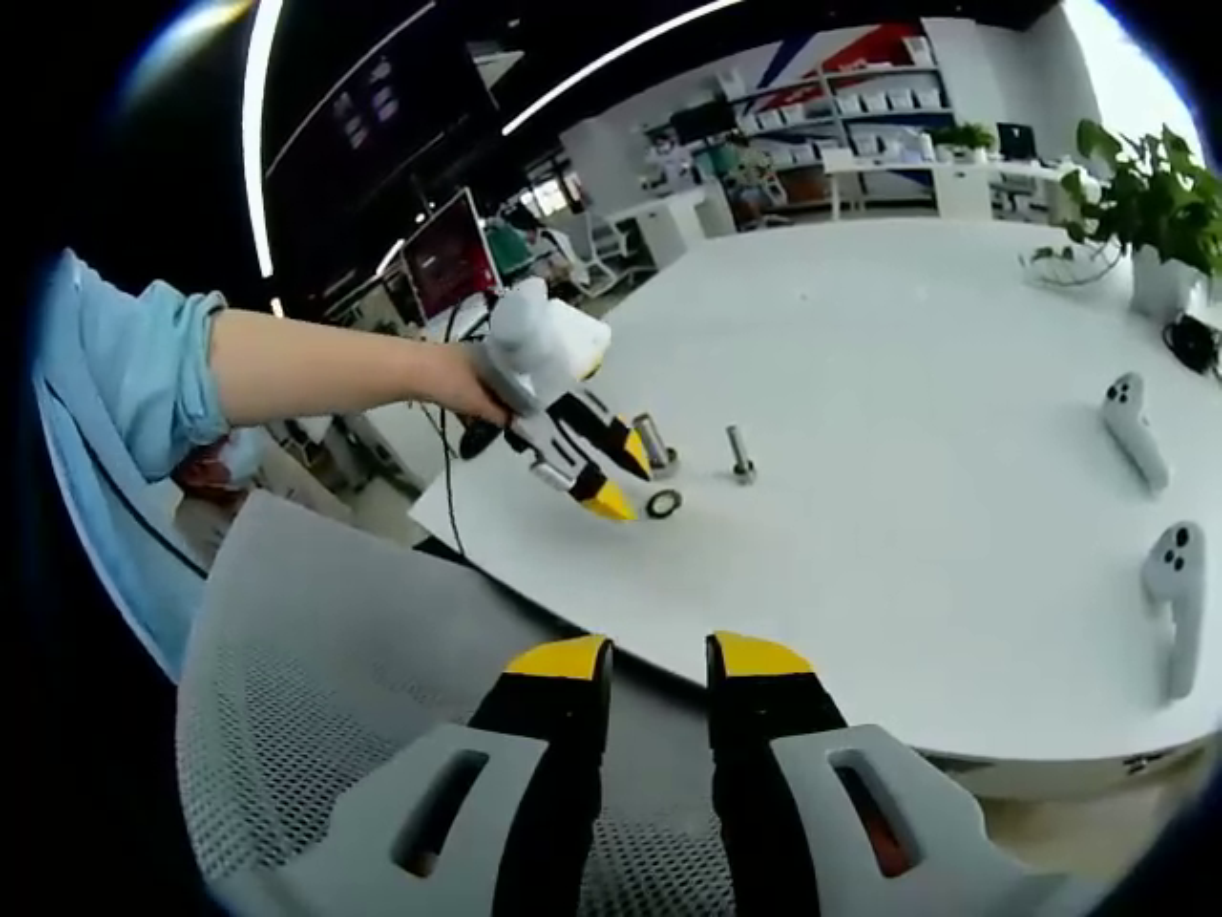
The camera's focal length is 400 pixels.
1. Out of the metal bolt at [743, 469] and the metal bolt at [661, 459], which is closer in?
metal bolt at [743, 469]
